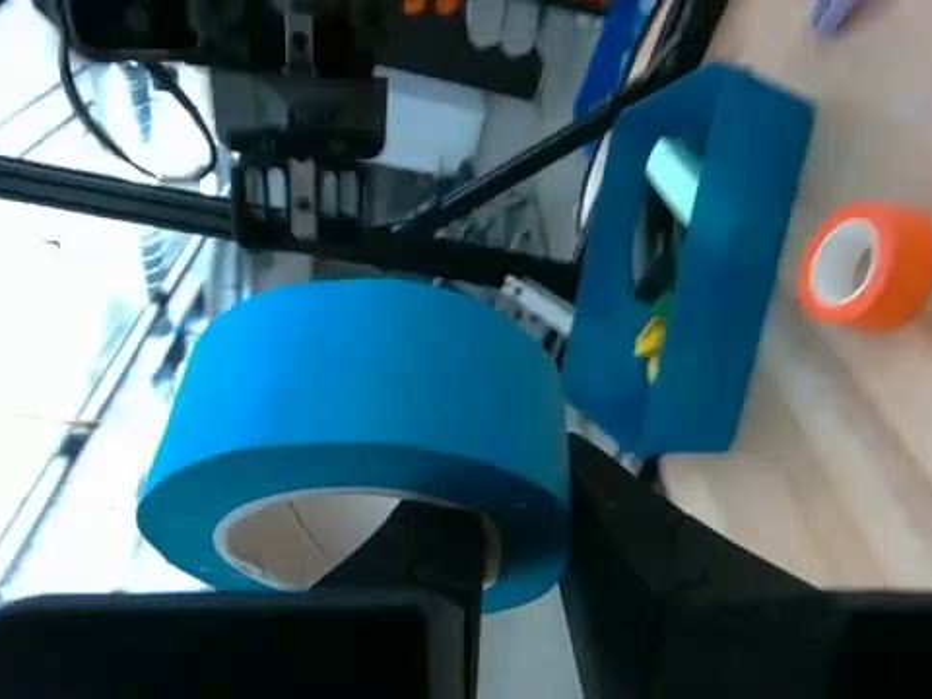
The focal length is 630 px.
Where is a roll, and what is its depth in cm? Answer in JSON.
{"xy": [872, 270], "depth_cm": 29.1}
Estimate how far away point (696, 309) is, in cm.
39.1
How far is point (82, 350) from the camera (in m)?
3.243
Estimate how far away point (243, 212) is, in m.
0.260
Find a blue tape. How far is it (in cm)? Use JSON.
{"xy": [367, 385], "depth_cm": 7.7}
